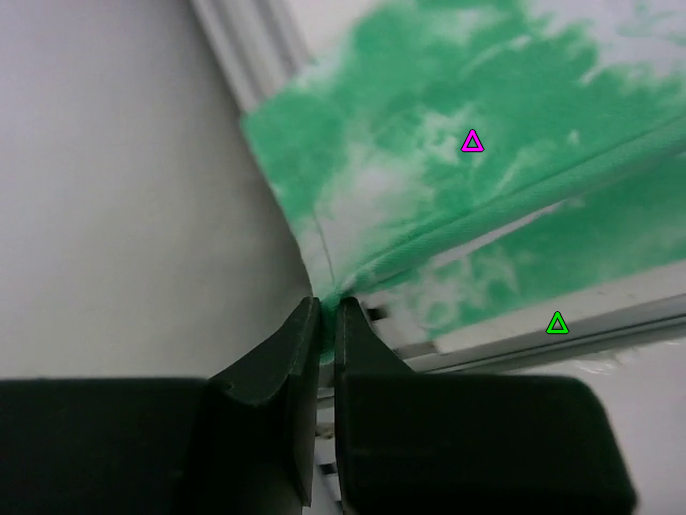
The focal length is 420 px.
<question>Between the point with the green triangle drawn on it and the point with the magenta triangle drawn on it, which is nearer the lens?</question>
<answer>point with the magenta triangle drawn on it</answer>
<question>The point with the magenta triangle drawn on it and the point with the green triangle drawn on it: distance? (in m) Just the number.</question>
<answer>0.102</answer>
